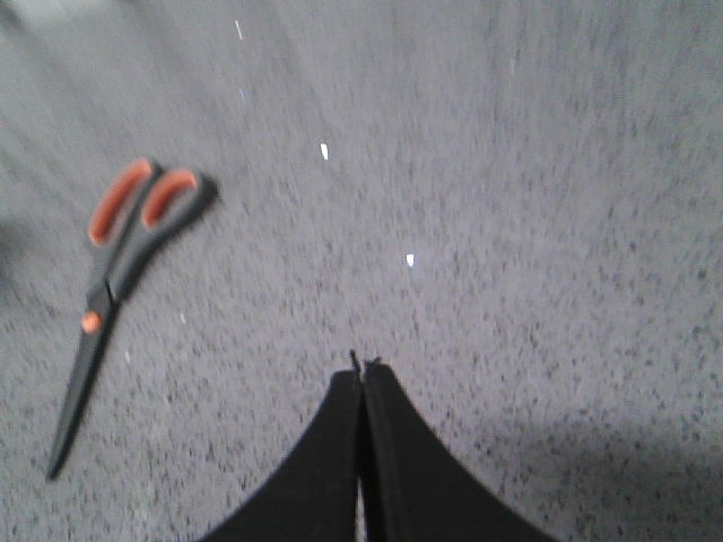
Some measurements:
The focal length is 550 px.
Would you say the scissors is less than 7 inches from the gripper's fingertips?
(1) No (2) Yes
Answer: (1)
